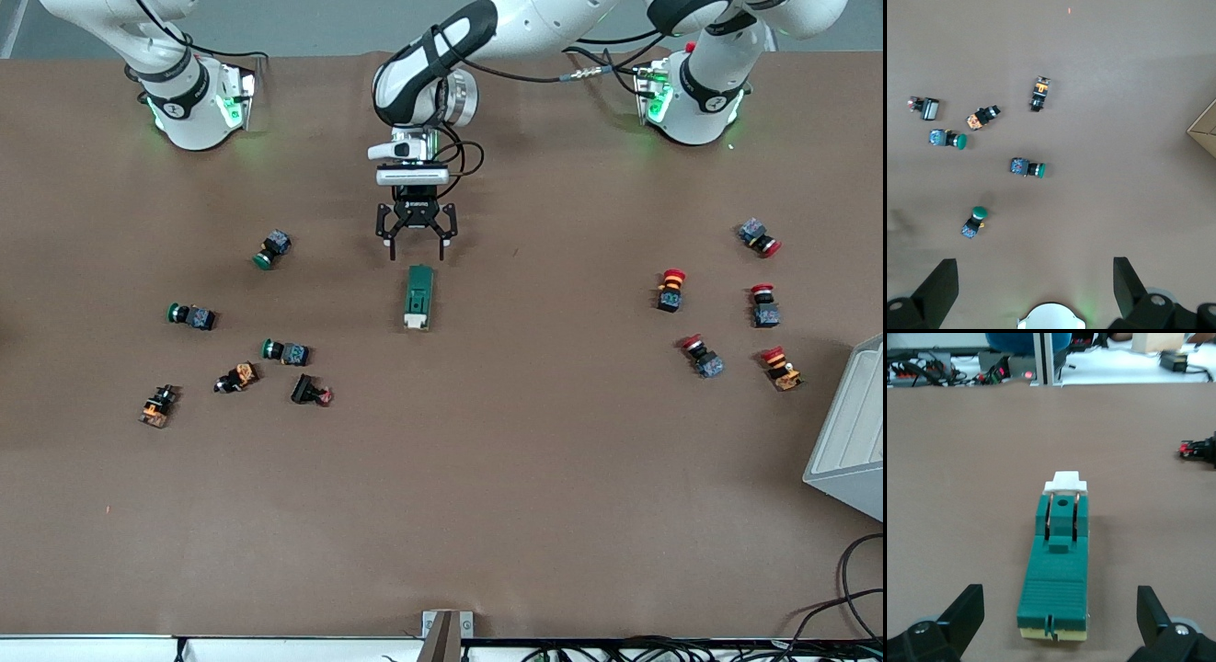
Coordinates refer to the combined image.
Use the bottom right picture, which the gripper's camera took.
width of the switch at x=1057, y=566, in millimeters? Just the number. 43
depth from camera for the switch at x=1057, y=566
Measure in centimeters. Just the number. 18.9
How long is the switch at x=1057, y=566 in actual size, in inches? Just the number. 5.2
